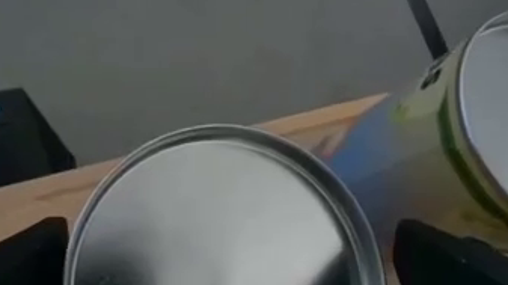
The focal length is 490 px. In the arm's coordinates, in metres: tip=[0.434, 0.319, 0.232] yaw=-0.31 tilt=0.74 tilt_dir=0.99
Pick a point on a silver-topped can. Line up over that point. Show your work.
Silver-topped can: at (225, 275)
Where the gripper would land: (238, 250)
Gap right in the image ≈ -0.004 m
Gap up in the image ≈ -0.005 m
Image right, in the arm's axes = (cos(yaw), sin(yaw)) = (cos(-0.31), sin(-0.31)) = (0.952, -0.305)
Image up, in the arm's axes = (-sin(yaw), cos(yaw)) = (0.305, 0.952)
Move = gap right × image right + gap up × image up = -0.004 × (0.952, -0.305) + (-0.005) × (0.305, 0.952) = (-0.005, -0.004) m
Target = tip + move = (0.434, 0.319) + (-0.005, -0.004) = (0.429, 0.315) m
Length of the move = √((-0.005)² + (-0.004)²) = 0.006 m
Lined up before moving (within 0.02 m)? 0.006 < 0.02, so yes
